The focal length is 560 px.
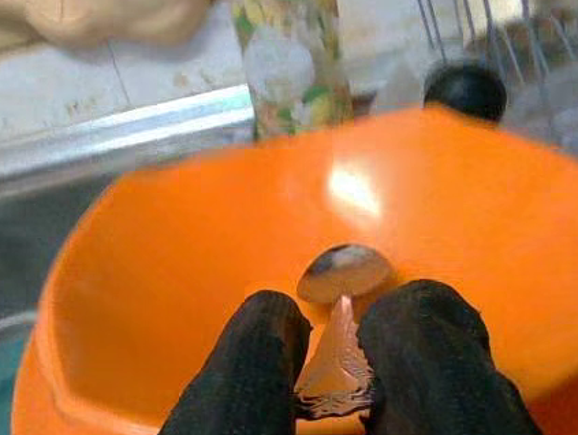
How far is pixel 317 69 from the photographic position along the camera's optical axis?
0.420 m

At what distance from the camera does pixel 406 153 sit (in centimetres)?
25.4

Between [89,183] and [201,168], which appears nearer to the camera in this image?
[201,168]

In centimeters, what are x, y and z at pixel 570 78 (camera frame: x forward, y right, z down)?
(36.9, 18.6, -9.1)

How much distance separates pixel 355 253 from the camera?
0.230 metres

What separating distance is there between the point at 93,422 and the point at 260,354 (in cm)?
6.3

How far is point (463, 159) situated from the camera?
234 millimetres

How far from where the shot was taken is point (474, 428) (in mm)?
60

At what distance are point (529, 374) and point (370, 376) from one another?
0.055m

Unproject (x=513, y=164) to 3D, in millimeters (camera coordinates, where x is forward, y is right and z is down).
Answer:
(213, 86, -20)

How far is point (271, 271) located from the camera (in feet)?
0.820

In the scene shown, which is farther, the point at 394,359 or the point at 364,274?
the point at 364,274

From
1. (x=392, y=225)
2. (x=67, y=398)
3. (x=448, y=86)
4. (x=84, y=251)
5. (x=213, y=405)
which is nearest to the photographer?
(x=213, y=405)

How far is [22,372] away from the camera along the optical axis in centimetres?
21.8

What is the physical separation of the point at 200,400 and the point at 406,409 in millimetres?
27

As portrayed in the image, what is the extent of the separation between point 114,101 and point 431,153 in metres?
0.420

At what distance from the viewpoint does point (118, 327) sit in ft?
0.615

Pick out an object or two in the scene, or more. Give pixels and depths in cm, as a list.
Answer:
- metal spoon [342,272]: 22.5 cm
